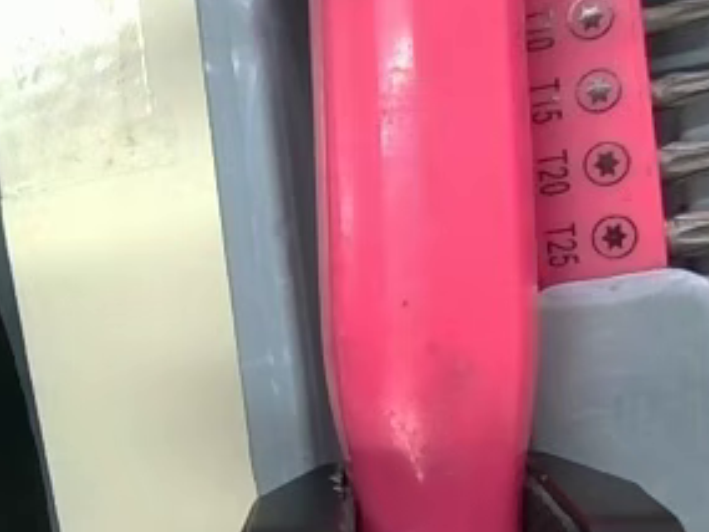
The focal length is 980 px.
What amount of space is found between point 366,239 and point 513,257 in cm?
1.3

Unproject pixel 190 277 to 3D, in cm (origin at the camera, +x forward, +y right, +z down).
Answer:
(14.4, -2.4, 0.2)

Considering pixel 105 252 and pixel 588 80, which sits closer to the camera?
pixel 588 80

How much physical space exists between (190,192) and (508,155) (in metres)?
0.066

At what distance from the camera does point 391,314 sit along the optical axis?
3.49 inches

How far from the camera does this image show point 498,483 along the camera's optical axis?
0.087 meters

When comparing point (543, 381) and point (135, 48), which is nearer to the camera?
point (543, 381)

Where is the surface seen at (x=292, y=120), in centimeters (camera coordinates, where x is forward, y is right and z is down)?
(11.4, -0.7, -1.6)

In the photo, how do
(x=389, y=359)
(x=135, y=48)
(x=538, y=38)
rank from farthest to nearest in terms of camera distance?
(x=135, y=48), (x=538, y=38), (x=389, y=359)

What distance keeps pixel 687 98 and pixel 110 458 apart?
3.75 inches

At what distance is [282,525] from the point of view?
3.10 inches

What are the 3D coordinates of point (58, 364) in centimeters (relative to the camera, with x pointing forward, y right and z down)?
(15.1, -4.6, 1.5)

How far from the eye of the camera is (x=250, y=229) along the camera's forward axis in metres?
0.113

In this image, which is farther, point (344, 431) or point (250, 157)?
point (250, 157)

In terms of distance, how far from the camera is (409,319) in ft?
0.290

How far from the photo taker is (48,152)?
0.498 ft

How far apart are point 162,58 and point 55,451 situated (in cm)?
6.2

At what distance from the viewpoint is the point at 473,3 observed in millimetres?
93

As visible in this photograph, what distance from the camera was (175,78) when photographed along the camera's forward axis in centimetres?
14.6

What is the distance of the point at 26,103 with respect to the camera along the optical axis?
0.153m

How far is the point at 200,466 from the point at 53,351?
30mm

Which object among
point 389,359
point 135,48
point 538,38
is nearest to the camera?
point 389,359
